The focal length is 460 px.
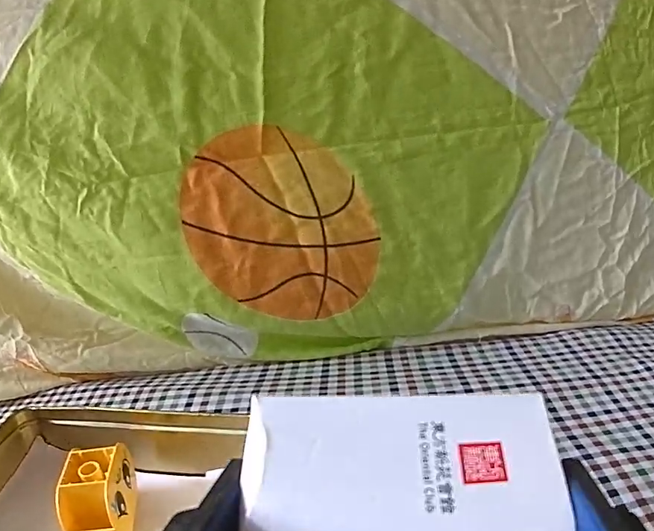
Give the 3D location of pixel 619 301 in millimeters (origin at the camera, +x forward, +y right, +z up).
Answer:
(393, 294, -27)

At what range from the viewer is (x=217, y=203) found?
0.345 m

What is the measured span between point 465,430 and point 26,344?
43.4 centimetres

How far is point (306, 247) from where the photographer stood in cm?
35.8

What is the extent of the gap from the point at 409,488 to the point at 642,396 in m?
0.302

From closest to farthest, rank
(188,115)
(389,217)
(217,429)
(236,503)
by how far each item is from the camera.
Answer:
(236,503) < (217,429) < (188,115) < (389,217)

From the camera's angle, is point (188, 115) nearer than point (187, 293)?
Yes

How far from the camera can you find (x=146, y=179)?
335 millimetres

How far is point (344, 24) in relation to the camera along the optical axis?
323 mm

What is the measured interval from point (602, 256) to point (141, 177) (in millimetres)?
413

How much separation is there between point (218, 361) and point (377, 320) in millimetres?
150

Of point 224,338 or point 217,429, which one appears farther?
point 224,338

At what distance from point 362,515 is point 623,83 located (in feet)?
1.453

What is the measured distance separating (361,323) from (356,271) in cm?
4.8

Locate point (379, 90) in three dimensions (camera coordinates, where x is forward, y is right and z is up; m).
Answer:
(0.337, 0.036, 0.138)

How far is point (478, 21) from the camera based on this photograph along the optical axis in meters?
0.329

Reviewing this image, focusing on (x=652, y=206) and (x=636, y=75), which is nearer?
(x=636, y=75)

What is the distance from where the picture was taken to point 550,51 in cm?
33.7

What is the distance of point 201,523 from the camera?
3.07 inches

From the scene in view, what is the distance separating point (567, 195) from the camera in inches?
14.43

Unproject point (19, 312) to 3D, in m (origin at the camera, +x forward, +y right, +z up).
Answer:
(0.368, -0.300, -0.029)

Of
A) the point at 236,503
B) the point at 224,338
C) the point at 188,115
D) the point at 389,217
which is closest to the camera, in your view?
the point at 236,503

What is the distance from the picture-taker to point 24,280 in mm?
360
